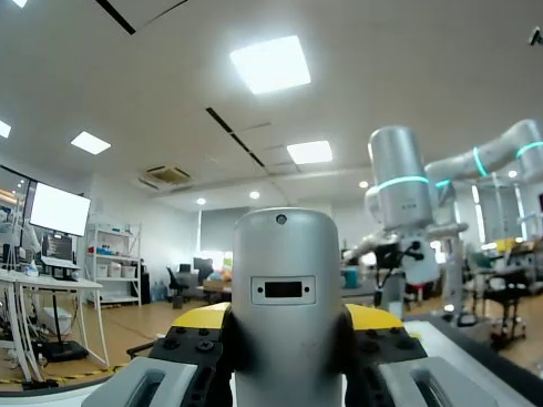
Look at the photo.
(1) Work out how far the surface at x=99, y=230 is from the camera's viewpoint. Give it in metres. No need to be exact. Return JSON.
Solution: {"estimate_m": 3.5}
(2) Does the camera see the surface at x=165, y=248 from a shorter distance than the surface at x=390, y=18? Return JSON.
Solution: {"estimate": false}
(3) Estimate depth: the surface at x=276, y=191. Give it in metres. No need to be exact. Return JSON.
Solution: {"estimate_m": 4.9}
